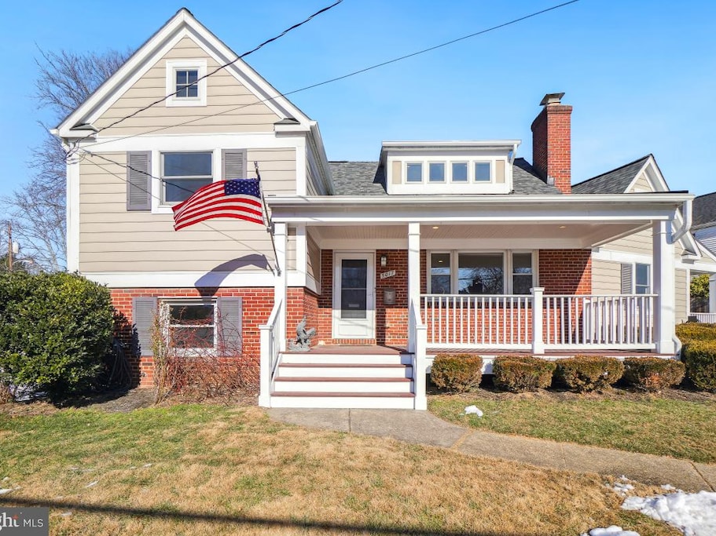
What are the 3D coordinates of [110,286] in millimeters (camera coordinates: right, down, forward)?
(-4911, 358, 8966)

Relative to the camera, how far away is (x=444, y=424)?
20.5 feet

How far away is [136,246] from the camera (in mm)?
9006

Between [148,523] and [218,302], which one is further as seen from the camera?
[218,302]

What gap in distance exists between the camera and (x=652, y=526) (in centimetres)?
347

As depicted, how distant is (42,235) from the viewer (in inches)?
861

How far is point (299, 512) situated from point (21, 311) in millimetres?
5686

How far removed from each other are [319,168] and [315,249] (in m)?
2.10

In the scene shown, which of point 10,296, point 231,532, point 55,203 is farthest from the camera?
point 55,203

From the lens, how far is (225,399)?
752cm

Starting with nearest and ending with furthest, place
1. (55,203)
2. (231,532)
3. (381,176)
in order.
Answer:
1. (231,532)
2. (381,176)
3. (55,203)

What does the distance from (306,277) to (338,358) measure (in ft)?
5.63

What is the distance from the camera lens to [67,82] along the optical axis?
2007 cm

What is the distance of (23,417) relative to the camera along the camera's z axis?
6898 mm

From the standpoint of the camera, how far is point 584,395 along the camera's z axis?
743cm

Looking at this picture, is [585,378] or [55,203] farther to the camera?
[55,203]

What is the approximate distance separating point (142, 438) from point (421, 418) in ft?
12.3

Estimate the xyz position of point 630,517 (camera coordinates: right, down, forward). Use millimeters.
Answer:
(2221, 2034, 3619)

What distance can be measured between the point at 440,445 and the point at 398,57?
622 cm

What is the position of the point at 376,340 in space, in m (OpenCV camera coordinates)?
(0.44, 1.72, 10.67)

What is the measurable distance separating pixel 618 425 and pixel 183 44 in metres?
10.3

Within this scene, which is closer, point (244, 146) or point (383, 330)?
point (244, 146)

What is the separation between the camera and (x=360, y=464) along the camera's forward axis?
477 centimetres
